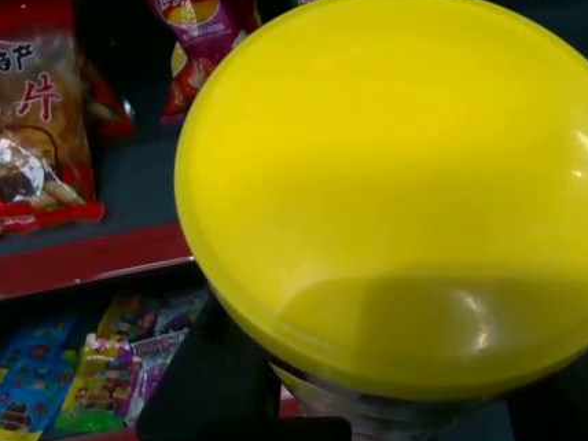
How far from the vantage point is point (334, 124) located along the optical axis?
0.241 ft

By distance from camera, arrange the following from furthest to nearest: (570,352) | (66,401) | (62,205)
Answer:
(66,401)
(62,205)
(570,352)

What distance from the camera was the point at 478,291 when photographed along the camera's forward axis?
59mm

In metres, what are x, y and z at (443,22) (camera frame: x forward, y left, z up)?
(0.079, -0.027, 0.036)

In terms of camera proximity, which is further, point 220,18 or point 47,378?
point 47,378

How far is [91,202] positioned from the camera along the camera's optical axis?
45.4cm

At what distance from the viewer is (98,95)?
22.09 inches

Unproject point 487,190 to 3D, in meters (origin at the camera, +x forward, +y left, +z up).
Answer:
(0.067, -0.030, 0.005)

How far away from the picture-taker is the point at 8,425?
31.86 inches

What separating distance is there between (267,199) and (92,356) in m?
0.865

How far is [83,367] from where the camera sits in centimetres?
81.9

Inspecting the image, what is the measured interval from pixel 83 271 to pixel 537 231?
1.484ft

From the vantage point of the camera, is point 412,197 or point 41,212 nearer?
point 412,197

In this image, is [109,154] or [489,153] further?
[109,154]

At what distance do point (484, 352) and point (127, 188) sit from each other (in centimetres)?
47.0

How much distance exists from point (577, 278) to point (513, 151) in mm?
23

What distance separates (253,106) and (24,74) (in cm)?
50.1

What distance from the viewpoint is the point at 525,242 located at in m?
0.061

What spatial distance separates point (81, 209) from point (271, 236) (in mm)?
431

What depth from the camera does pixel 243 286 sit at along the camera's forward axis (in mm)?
64

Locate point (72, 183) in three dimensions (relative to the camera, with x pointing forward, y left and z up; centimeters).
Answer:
(45.5, 20.8, 3.5)

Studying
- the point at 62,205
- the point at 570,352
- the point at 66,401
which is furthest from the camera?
the point at 66,401

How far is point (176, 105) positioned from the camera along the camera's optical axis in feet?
1.824
